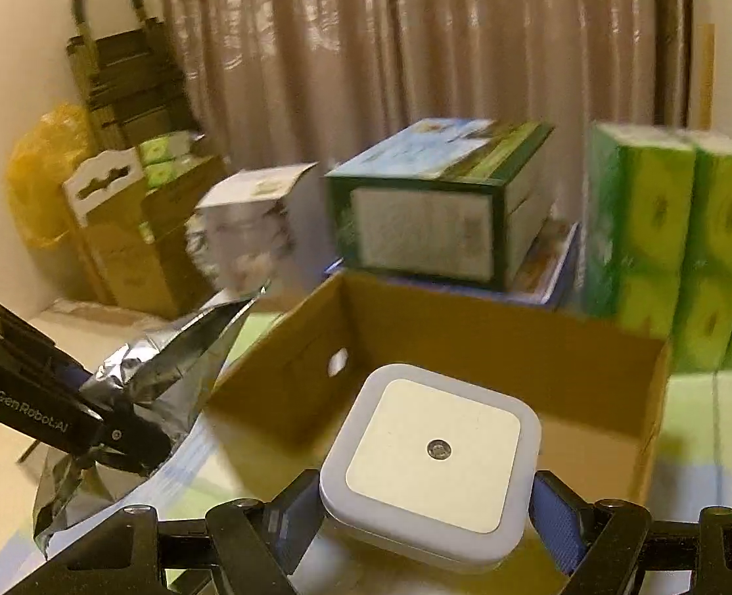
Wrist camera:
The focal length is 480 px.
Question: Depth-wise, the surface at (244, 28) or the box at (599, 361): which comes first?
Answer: The box at (599, 361).

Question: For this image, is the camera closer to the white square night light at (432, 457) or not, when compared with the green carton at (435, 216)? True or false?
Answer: True.

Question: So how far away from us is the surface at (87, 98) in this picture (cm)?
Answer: Approx. 153.4 centimetres.

